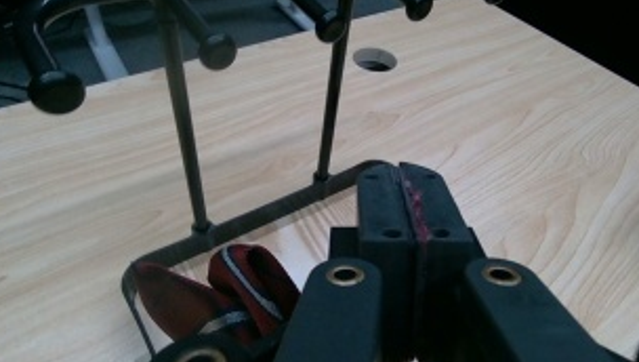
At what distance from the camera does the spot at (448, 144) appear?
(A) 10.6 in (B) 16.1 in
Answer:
(B)
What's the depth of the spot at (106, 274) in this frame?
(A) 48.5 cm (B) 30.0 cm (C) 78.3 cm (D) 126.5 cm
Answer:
(B)
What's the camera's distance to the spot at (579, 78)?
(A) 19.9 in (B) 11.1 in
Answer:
(A)
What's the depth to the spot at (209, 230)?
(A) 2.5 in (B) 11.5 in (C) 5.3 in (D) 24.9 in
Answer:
(B)
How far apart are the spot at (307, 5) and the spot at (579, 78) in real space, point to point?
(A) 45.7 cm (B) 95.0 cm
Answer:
(A)
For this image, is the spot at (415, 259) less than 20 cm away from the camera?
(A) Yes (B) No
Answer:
(A)
